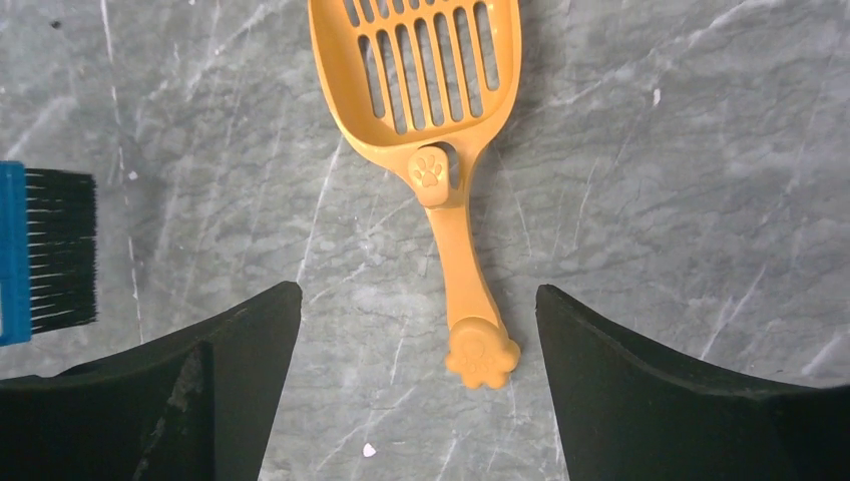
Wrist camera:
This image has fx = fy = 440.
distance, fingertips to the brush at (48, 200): 0.227 m.
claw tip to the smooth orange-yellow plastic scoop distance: 0.129 m.
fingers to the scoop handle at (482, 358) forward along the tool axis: 0.019 m.
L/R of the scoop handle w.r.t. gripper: Right.
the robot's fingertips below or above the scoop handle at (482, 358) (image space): Above.
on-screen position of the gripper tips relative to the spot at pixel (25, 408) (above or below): Above.
